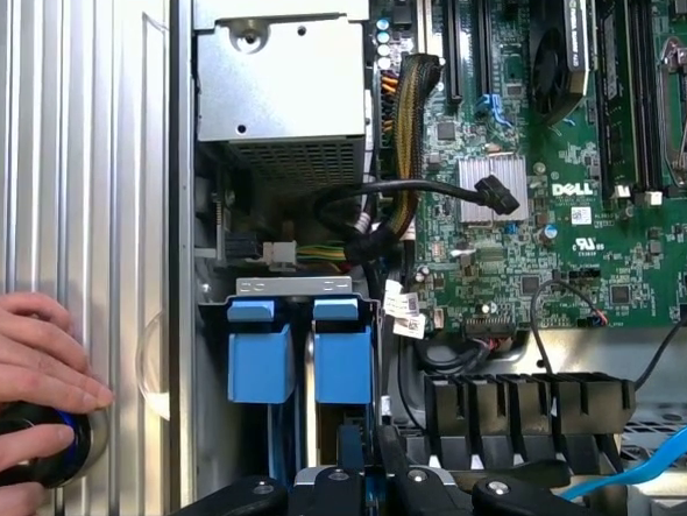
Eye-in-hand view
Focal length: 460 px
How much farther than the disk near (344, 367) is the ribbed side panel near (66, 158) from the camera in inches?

7.1in

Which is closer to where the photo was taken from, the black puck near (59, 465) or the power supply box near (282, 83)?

the power supply box

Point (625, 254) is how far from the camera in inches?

12.3in

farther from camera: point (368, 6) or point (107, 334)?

point (107, 334)

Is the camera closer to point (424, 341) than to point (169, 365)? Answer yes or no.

no

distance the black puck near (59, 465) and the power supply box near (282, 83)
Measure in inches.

11.5in

